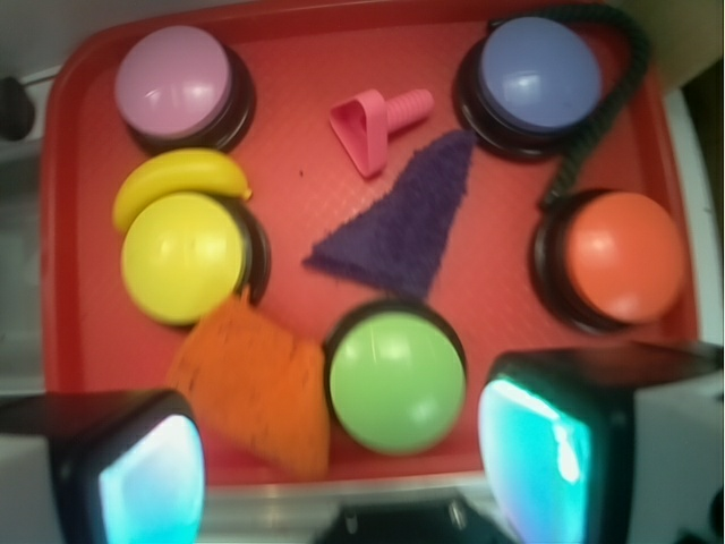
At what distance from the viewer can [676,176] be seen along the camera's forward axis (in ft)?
0.724

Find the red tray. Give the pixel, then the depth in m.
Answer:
[79,340], 0.232 m

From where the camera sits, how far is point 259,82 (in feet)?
0.797

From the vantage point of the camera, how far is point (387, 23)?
0.242m

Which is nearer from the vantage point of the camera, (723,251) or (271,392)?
(271,392)

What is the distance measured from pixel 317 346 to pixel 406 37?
0.687 feet

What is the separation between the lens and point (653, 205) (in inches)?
7.82

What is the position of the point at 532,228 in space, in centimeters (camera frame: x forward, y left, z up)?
(22.8, -11.7, 3.0)

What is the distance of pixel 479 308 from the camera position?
8.86 inches

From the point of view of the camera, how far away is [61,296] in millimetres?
227

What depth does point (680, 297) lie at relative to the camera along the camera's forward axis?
0.215m

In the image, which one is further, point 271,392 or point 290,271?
point 290,271

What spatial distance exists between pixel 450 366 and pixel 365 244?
0.267ft

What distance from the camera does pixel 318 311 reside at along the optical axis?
22.7 centimetres

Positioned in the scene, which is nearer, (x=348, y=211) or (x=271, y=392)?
(x=271, y=392)

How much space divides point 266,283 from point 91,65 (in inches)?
7.73

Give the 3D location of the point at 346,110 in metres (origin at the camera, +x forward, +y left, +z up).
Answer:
(0.221, -0.001, 0.100)

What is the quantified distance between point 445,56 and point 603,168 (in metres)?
0.127
